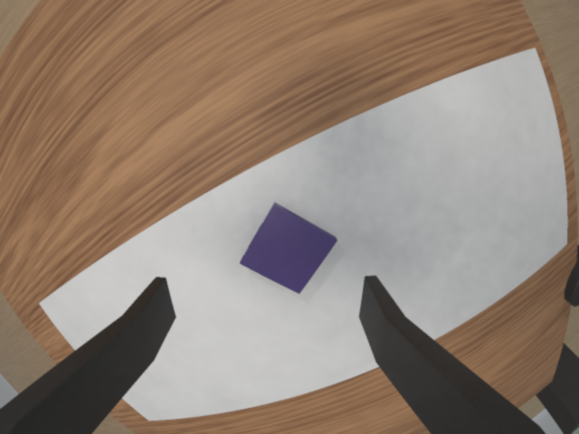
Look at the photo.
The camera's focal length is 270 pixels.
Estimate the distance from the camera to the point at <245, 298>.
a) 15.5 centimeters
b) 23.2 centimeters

b

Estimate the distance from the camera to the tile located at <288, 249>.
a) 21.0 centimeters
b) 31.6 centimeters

a

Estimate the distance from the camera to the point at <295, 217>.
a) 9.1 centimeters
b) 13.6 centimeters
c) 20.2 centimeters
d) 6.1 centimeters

c

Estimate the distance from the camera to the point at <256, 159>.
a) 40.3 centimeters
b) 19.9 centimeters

b

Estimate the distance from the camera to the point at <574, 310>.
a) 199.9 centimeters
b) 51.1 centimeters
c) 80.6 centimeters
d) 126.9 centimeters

d

